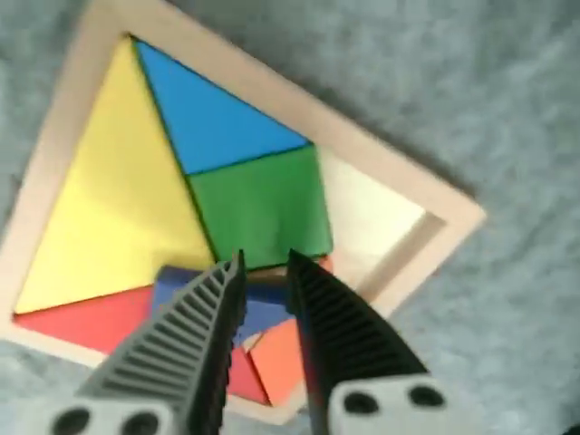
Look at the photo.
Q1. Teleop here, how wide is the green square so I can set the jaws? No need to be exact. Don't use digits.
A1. four centimetres

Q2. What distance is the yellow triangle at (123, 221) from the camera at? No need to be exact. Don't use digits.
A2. thirteen centimetres

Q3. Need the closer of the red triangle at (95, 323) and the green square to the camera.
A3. the green square

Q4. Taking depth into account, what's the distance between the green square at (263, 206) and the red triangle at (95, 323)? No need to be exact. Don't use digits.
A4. eight centimetres

